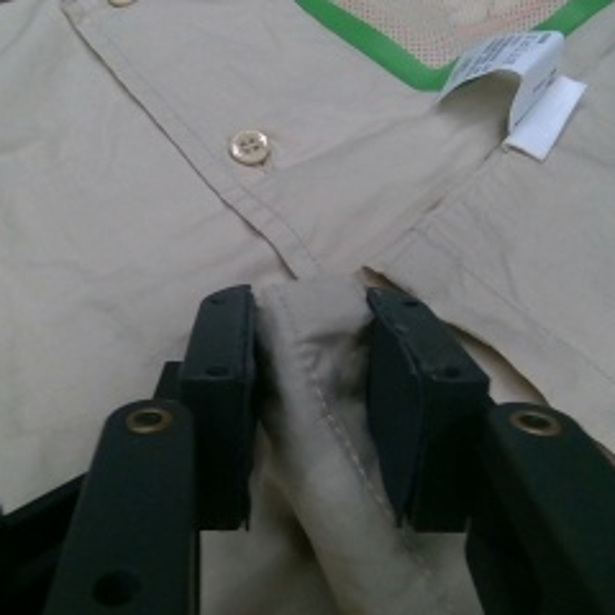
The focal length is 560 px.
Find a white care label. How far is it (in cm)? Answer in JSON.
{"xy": [524, 55], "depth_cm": 13.5}
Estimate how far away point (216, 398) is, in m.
0.074
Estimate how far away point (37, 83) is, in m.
0.158
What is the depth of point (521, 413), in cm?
7.1
